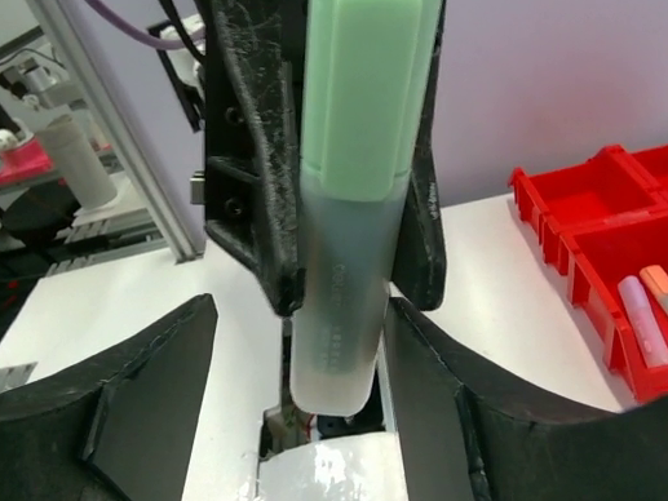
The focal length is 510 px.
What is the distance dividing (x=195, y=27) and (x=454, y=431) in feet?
1.452

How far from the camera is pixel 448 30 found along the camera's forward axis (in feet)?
2.122

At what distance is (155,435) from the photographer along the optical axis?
0.097 metres

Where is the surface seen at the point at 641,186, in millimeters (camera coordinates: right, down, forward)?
(344, -72, 573)

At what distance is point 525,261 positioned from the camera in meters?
0.639

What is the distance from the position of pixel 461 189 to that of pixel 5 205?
5.152 ft

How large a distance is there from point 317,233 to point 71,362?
710mm

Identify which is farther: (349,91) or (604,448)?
(349,91)

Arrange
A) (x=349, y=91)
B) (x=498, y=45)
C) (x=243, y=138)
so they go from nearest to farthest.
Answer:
(x=349, y=91)
(x=243, y=138)
(x=498, y=45)

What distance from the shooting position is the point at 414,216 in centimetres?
11.6

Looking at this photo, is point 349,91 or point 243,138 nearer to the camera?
point 349,91

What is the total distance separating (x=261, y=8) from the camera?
0.139 meters

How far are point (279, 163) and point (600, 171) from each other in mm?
666

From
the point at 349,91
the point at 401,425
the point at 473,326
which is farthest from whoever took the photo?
the point at 473,326

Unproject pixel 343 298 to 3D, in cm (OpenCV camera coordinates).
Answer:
(0.2, 1.2, 12.7)

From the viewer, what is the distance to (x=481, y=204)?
29.51 inches

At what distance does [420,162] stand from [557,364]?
467 millimetres

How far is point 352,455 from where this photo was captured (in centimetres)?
48.7

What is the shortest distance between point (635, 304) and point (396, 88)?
0.531m

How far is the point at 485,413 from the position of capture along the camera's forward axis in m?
0.068

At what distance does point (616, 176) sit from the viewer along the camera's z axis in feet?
2.064

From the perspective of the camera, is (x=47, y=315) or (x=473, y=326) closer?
(x=473, y=326)

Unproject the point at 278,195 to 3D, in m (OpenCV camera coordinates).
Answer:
(-0.013, -0.012, 0.114)
